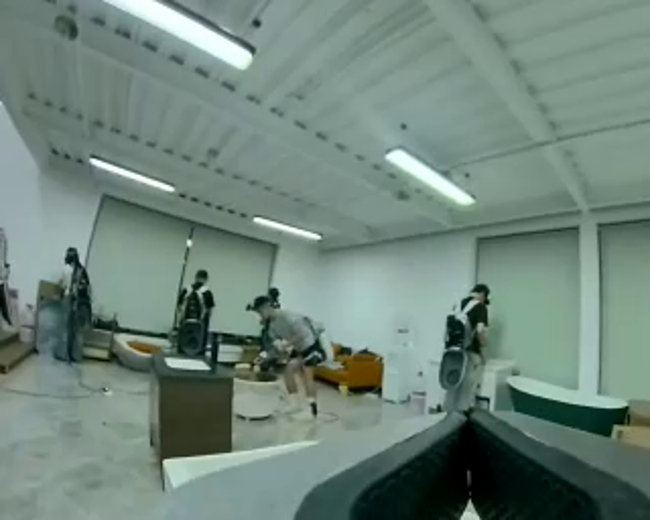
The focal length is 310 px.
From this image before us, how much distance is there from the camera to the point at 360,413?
11.753ft

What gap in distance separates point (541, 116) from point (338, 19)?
158.2cm

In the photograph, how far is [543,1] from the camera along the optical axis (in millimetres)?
1018

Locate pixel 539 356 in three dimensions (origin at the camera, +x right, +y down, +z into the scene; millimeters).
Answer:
(2389, 1178, 2860)

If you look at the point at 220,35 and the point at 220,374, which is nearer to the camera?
the point at 220,35

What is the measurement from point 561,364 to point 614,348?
0.640m

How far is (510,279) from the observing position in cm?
336.3

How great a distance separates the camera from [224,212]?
20.124 feet

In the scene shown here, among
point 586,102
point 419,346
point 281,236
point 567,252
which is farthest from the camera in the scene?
point 281,236

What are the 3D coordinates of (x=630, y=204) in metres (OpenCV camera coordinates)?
(3.239, -0.663, 2.195)

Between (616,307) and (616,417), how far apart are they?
1.283m

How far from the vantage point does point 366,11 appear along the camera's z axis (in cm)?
152.2

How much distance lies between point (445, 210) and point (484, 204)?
562 millimetres

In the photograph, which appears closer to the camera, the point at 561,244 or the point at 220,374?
the point at 220,374

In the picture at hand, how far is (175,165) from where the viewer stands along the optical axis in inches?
173.16

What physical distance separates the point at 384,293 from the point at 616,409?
3794 mm

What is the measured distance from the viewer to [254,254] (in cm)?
650.0

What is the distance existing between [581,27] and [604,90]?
23.00 inches

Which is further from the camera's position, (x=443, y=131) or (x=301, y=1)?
(x=443, y=131)

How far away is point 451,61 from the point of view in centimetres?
166.7

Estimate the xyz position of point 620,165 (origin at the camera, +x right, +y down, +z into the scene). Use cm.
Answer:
(265.2, -95.2, 188.9)

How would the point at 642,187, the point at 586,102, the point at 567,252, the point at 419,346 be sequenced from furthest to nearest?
the point at 419,346 → the point at 567,252 → the point at 642,187 → the point at 586,102

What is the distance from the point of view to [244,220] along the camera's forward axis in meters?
6.357
